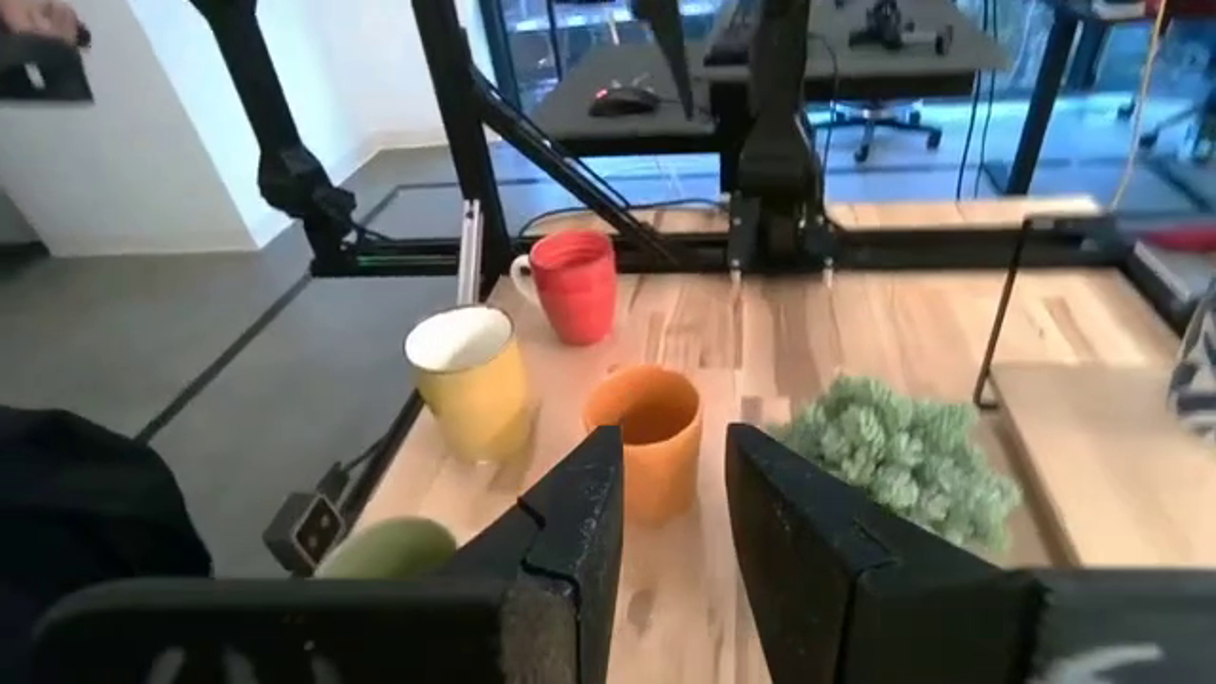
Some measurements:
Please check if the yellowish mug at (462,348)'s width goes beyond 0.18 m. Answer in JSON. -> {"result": false}
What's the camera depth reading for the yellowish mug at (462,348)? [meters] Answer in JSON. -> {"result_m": 0.537}
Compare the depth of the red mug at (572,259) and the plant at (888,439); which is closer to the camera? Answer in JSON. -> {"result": "plant"}
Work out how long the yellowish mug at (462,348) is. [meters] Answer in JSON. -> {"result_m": 0.137}
